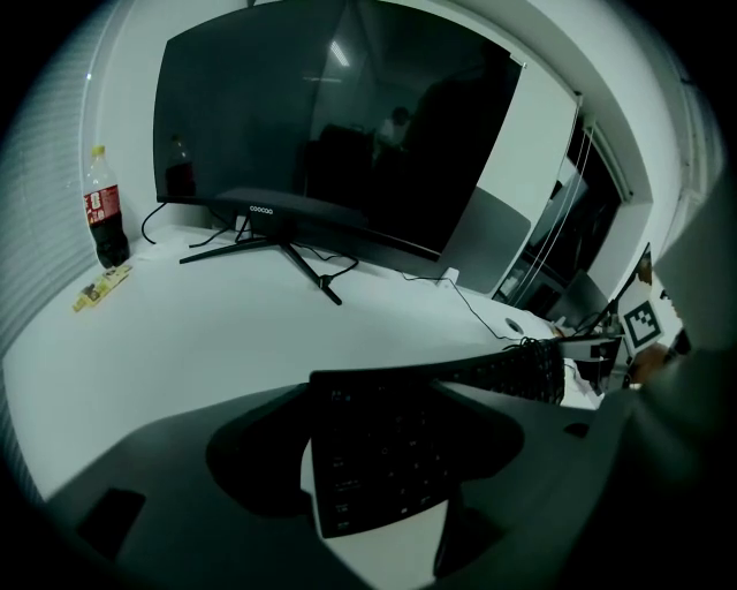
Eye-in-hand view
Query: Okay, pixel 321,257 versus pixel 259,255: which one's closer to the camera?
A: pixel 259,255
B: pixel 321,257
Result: A
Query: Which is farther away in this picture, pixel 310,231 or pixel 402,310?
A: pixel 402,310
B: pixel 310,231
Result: B
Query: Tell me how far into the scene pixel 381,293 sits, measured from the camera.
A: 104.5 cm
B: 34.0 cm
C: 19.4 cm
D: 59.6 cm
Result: B
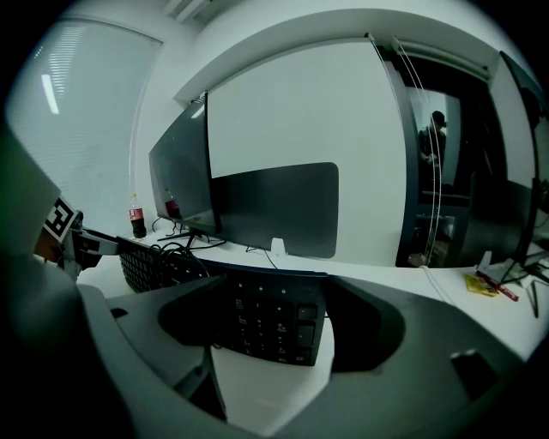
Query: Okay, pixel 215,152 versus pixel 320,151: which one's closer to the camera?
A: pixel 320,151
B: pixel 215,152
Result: A
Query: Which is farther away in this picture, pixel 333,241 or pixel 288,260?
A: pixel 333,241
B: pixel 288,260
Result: B
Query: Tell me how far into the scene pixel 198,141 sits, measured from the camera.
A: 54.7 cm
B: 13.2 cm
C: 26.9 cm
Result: C
